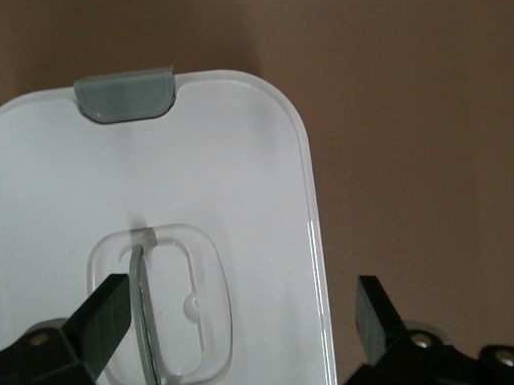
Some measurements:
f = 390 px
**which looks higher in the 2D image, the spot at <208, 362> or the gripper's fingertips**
the gripper's fingertips

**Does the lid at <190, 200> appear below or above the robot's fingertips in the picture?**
above

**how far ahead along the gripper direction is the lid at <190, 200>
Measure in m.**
approximately 0.10 m

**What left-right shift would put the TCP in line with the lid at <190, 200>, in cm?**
left by 4 cm

